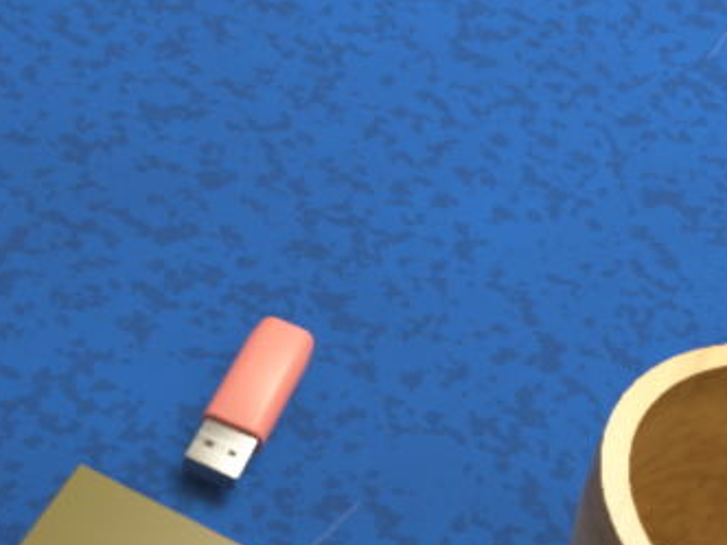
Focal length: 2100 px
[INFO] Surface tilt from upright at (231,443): 89 degrees
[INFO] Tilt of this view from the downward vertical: 47 degrees
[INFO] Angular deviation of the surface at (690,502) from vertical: 16 degrees
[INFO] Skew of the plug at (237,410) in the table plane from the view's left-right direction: 70 degrees
